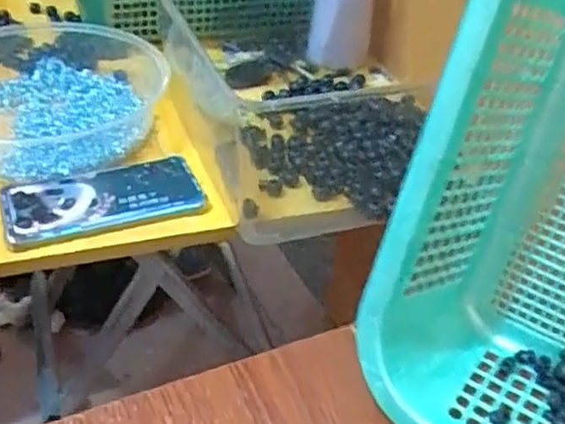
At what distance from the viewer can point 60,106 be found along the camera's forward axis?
0.72 meters

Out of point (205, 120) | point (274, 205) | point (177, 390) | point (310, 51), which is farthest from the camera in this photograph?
point (310, 51)

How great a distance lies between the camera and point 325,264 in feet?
3.80

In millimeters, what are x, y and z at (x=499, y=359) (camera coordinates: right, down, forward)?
(137, 94, 436)

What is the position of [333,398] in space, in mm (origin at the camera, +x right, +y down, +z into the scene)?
(30, 110, 401)

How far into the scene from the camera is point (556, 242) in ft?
1.40

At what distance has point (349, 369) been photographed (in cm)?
41.4

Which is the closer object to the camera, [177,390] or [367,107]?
[177,390]

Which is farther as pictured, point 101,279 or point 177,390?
point 101,279

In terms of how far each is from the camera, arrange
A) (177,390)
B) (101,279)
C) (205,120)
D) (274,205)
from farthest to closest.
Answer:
(101,279) → (205,120) → (274,205) → (177,390)

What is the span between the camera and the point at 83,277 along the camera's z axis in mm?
1119

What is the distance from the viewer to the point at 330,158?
65.9cm

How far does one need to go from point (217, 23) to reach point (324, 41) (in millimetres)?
152

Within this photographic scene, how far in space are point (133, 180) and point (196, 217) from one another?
0.07 m

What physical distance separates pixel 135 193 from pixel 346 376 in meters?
0.28

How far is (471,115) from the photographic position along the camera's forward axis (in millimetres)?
353

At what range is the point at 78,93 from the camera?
0.73 meters

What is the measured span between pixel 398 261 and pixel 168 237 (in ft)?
0.82

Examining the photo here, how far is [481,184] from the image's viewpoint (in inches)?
15.91

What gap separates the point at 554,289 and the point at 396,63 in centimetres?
57.1

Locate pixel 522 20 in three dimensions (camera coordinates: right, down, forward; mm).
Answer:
(123, -99, 355)

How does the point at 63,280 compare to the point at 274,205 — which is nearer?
the point at 274,205

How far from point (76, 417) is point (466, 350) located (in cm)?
24.4
